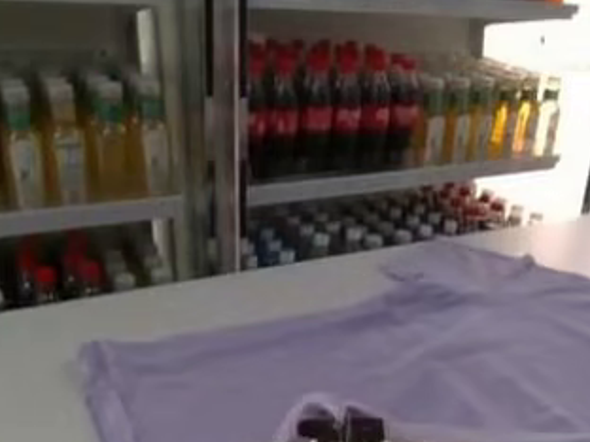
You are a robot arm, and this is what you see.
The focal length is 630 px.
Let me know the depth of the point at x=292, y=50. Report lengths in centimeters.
Depth: 137.9 cm.
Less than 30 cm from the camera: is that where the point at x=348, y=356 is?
no
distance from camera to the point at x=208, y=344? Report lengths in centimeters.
Its depth is about 51.4 cm.
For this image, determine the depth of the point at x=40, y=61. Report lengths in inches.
It's 47.2 in away.
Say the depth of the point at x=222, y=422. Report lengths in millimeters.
About 423 mm.
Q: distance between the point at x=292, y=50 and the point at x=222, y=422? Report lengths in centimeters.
Approximately 108.1 cm.
